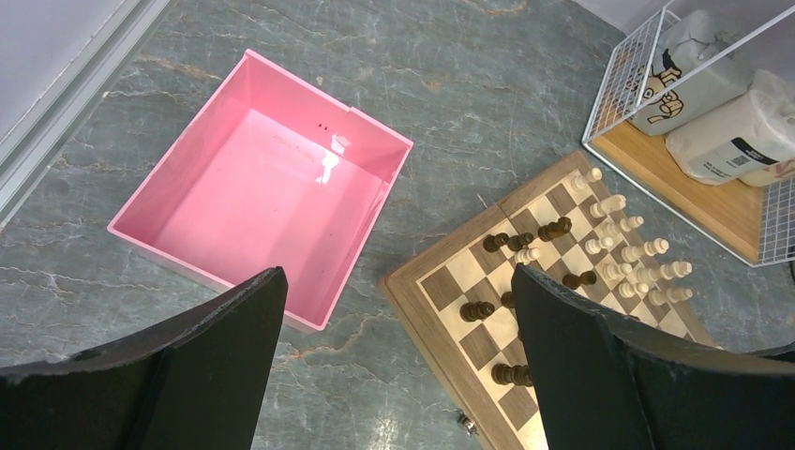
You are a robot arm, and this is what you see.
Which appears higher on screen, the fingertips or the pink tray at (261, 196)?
The pink tray at (261, 196)

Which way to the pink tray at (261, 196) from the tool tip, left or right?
Left

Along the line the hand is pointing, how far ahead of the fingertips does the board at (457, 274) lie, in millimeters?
121 mm

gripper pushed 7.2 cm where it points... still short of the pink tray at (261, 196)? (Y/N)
Y

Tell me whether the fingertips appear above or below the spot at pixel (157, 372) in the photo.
Above

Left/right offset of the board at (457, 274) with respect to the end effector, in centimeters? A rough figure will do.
Right by 5 cm

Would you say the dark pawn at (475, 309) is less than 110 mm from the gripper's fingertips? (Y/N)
N

